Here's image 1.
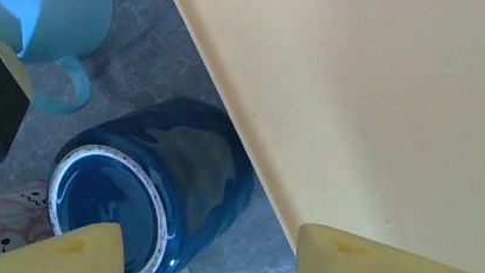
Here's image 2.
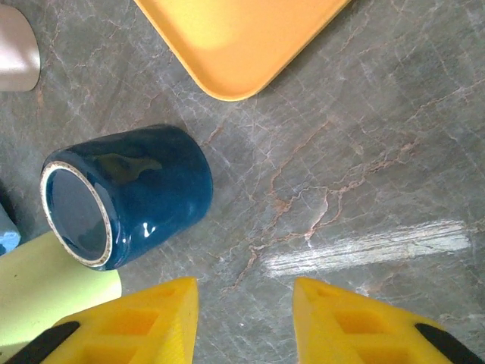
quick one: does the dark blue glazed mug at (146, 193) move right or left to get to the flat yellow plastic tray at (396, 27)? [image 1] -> right
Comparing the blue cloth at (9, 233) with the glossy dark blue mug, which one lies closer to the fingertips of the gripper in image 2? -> the glossy dark blue mug
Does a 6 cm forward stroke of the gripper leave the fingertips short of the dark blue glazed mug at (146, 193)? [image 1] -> yes
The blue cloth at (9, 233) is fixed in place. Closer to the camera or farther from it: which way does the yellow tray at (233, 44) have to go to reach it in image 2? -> farther
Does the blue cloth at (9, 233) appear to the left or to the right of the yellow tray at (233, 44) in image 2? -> left
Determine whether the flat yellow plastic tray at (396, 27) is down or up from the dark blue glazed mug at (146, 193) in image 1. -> up
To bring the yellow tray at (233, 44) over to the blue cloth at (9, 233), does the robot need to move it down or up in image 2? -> down
